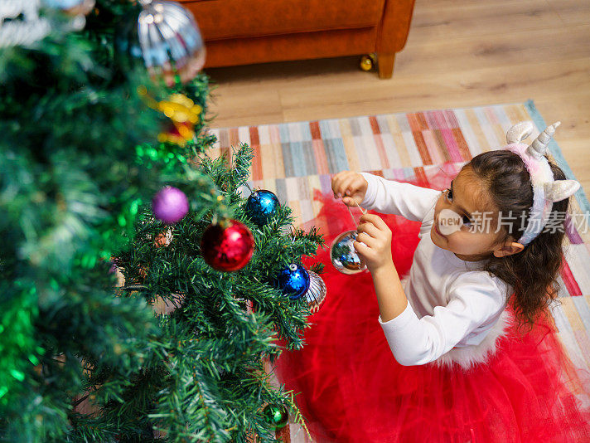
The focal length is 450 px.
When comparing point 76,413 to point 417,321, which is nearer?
point 76,413

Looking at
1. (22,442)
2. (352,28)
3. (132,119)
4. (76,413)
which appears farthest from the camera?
(352,28)

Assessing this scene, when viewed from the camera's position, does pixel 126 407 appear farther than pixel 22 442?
Yes

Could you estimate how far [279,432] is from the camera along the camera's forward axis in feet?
3.40

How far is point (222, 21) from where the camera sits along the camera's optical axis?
1569mm

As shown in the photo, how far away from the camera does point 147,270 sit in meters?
0.64

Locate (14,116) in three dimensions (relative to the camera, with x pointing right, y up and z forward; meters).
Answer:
(-0.22, 0.08, 0.35)

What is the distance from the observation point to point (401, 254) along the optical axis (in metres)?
1.16

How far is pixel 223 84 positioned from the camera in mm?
1901

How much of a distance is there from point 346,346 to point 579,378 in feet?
1.76

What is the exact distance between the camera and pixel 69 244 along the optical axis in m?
0.30

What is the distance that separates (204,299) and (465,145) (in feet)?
4.28

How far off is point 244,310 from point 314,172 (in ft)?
3.36

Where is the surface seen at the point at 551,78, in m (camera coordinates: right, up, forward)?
(1.07, 0.60, 1.88)

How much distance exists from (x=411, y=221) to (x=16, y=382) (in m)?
1.00

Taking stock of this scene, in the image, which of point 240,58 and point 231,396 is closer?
point 231,396

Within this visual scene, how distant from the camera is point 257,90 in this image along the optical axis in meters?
1.88

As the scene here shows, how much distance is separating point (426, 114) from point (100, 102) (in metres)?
1.59

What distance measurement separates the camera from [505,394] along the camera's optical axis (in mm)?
944

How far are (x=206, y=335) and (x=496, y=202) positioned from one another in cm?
55

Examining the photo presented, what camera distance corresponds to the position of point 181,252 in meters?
0.67

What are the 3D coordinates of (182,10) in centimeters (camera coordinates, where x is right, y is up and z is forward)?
(-11, 20, 42)

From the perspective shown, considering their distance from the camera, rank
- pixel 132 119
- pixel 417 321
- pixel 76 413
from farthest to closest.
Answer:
pixel 417 321 > pixel 76 413 > pixel 132 119
